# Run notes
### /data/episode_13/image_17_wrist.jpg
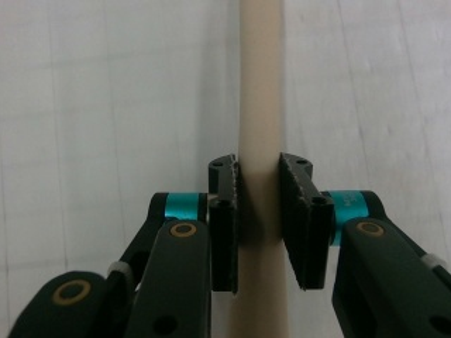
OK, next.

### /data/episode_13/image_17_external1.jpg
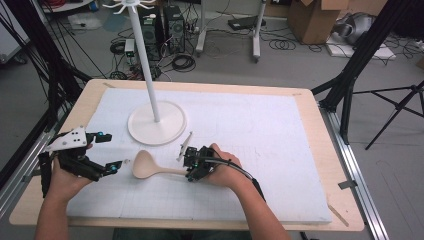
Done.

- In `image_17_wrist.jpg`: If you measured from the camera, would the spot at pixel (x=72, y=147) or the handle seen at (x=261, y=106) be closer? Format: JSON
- {"answer": "handle seen at (x=261, y=106)"}
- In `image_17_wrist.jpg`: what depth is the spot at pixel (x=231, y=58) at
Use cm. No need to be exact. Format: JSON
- {"answer_cm": 12}
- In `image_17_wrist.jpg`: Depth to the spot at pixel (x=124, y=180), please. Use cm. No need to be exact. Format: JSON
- {"answer_cm": 12}
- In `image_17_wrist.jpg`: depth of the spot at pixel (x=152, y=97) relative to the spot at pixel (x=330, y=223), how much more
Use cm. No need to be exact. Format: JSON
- {"answer_cm": 6}
